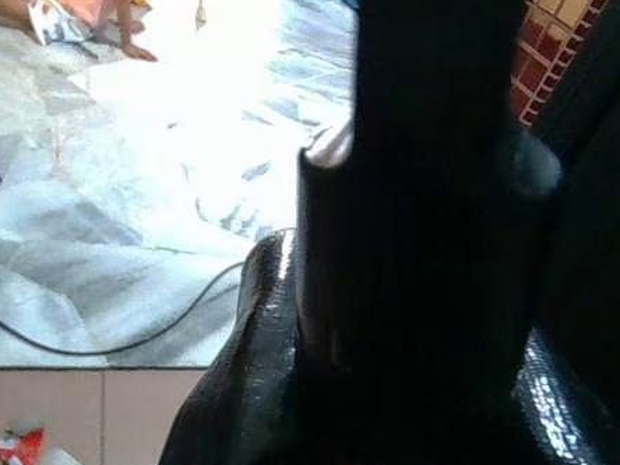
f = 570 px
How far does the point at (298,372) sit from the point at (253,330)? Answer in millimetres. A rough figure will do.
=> 8 mm
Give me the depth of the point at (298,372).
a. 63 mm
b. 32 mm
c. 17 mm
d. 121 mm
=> a
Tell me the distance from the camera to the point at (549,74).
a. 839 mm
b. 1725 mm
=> a
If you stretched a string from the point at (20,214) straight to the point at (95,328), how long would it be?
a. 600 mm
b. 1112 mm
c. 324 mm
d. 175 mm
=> c
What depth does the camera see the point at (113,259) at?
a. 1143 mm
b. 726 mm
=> a
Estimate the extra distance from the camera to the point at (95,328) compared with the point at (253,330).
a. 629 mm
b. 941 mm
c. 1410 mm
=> b
